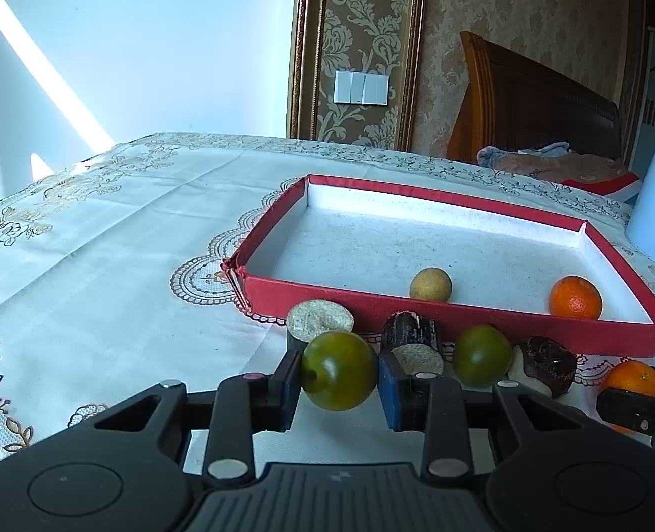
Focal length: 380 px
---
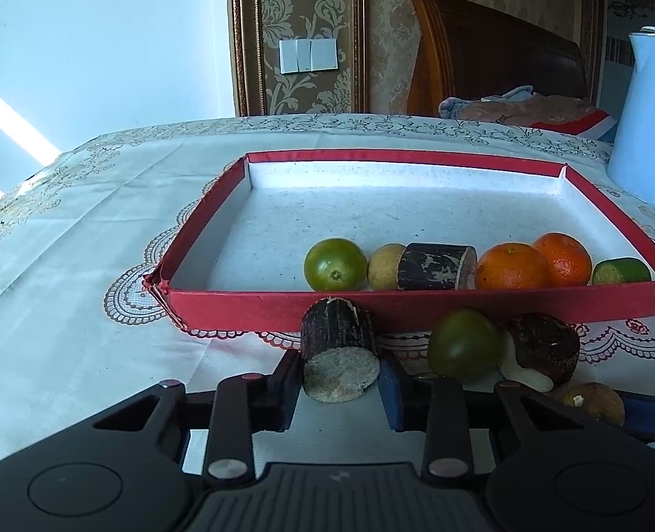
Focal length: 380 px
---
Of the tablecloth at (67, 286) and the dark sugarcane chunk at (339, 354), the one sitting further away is the tablecloth.
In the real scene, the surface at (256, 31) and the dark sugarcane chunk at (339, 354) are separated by 87.4cm, point to point.
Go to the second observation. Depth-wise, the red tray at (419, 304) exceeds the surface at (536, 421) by 9.0cm.
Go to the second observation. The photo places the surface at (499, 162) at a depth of 32.0cm.
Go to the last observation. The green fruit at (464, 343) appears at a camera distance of 15.1cm.
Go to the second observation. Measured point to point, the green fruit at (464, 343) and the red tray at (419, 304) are 2.8cm apart.
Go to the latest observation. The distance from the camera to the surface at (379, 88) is 112.1cm.
